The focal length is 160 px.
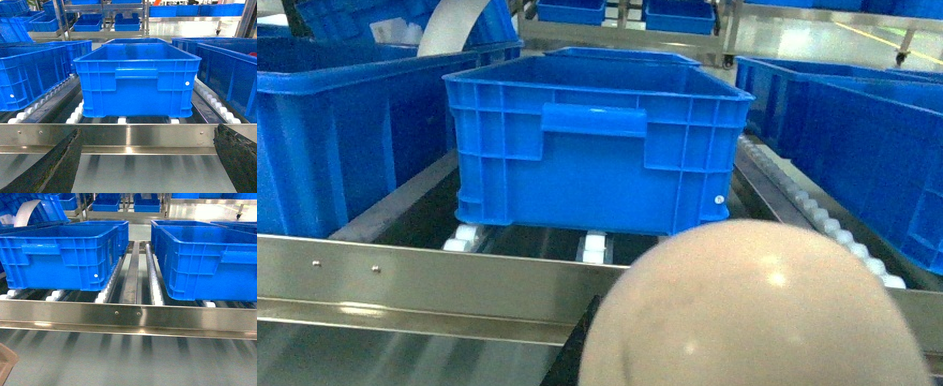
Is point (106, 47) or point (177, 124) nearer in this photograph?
point (177, 124)

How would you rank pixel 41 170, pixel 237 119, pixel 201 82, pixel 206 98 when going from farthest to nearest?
pixel 201 82 > pixel 206 98 > pixel 237 119 > pixel 41 170

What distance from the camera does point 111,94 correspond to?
1.398 feet

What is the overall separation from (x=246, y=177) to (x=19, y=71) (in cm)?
59.3

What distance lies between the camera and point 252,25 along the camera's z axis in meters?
0.992

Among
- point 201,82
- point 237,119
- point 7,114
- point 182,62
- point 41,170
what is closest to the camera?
point 41,170

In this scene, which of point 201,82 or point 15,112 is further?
point 201,82

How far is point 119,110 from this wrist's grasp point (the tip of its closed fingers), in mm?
348

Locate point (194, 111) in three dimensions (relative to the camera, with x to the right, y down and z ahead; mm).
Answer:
(194, 31, 469)

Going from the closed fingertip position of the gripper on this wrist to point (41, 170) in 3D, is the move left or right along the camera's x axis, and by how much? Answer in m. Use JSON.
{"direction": "left", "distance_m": 0.046}

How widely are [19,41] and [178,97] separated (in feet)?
4.021

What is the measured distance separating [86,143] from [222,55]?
1.746 ft

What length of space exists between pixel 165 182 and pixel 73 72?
0.731 meters

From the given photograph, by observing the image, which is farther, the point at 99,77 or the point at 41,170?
the point at 99,77

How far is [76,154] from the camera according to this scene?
0.289 feet

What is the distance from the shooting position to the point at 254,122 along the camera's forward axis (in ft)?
1.354

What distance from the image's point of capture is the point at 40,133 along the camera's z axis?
0.417m

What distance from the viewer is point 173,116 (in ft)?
1.436

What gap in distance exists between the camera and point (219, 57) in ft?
1.892

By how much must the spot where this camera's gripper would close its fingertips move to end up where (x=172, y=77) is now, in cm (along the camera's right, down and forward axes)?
(10.0, -8.1, 29.4)

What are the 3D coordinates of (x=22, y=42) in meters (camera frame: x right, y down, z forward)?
(-0.759, -0.424, 1.139)

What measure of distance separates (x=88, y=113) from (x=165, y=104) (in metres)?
0.221

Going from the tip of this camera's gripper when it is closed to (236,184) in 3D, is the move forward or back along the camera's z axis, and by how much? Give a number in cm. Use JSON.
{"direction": "back", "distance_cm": 2.2}

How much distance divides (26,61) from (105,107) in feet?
1.062

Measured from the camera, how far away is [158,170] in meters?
0.694

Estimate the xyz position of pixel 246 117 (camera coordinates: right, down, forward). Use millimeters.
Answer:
(331, 46, 438)

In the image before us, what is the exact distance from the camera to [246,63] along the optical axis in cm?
42.9
